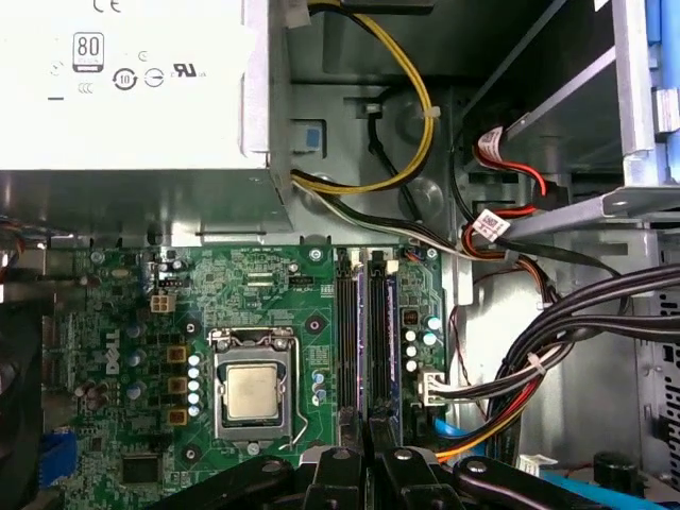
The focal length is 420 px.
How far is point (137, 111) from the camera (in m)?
0.120
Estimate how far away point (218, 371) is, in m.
0.250
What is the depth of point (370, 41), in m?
0.229
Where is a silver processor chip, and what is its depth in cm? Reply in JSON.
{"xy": [251, 397], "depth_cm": 24.9}
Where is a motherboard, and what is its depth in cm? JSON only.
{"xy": [204, 360], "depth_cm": 25.3}
